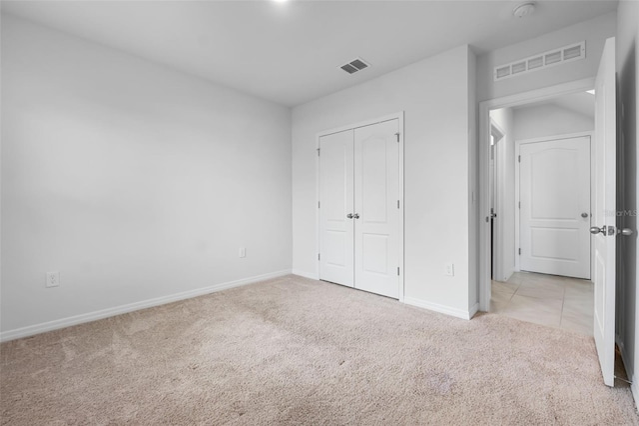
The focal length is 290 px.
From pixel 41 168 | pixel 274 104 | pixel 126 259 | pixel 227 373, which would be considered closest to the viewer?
pixel 227 373

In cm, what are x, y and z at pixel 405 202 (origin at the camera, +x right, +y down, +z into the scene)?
(94, -11, 313)

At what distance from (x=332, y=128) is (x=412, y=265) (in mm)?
2042

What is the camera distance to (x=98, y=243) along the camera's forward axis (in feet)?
8.80

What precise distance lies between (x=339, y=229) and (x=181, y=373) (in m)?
2.47

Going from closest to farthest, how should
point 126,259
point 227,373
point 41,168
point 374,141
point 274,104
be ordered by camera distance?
point 227,373
point 41,168
point 126,259
point 374,141
point 274,104

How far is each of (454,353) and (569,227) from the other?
3475 millimetres

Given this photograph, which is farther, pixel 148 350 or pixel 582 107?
pixel 582 107

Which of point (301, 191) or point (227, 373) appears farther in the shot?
point (301, 191)

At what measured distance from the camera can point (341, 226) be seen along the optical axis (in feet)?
12.6

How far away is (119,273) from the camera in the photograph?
9.23 ft

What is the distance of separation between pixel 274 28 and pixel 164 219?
2.20m

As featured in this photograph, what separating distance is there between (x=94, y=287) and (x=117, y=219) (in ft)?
2.14

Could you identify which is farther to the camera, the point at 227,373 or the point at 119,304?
the point at 119,304

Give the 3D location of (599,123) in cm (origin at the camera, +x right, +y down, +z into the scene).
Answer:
(192, -61, 197)

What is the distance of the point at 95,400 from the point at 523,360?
264 centimetres

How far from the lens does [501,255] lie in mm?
4016

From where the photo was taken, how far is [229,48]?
9.08 feet

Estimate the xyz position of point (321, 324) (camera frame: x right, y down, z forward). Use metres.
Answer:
(0.02, 0.99, 2.57)

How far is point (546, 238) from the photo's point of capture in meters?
4.34

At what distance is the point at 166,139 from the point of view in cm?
313

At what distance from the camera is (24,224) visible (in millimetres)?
2326

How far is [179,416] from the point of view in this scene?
1442 millimetres
